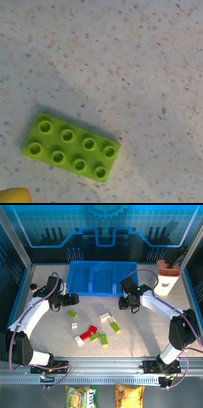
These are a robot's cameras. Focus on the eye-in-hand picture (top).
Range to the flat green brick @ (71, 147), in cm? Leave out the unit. 21.7
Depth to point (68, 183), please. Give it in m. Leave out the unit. 0.228
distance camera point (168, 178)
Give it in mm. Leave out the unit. 239
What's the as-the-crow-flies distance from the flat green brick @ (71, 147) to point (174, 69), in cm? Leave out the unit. 10.1
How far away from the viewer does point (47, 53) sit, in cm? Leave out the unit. 22.3
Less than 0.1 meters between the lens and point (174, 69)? No.
